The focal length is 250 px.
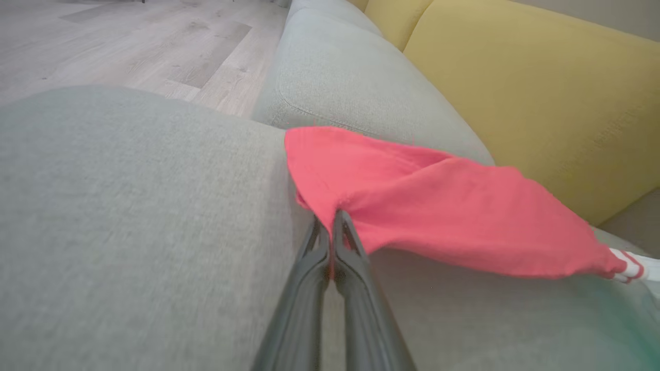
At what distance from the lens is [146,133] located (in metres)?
0.219

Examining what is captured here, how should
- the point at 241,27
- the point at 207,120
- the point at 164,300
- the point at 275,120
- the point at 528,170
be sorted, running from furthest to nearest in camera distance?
the point at 241,27
the point at 528,170
the point at 275,120
the point at 207,120
the point at 164,300

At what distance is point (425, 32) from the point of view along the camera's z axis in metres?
1.145

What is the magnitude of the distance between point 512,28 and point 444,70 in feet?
0.856

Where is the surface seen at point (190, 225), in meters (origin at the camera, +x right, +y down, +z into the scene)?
(-0.091, 0.019, 0.164)

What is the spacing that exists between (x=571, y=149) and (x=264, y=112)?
2.047 ft

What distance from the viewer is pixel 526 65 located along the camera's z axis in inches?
24.45

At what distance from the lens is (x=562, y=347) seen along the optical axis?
7.37 inches

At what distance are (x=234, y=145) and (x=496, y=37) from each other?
88.7cm

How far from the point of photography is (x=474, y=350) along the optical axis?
16.3 cm

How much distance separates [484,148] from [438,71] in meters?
0.521

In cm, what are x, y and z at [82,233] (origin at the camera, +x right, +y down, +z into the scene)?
(-14.3, 2.1, 14.0)

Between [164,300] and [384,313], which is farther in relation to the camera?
[164,300]

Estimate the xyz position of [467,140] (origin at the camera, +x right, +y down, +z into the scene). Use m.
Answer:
(0.324, -0.133, 0.589)

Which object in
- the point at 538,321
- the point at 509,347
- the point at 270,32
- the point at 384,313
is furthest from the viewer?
the point at 270,32

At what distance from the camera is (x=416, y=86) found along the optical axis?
72.4 cm

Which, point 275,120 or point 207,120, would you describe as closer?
point 207,120

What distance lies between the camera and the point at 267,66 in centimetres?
140.3

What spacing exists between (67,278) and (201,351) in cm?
8.0

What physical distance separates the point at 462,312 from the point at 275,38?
2157mm

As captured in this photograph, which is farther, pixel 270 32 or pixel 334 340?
pixel 270 32

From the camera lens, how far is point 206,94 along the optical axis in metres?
0.988

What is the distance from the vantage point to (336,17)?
1.174m
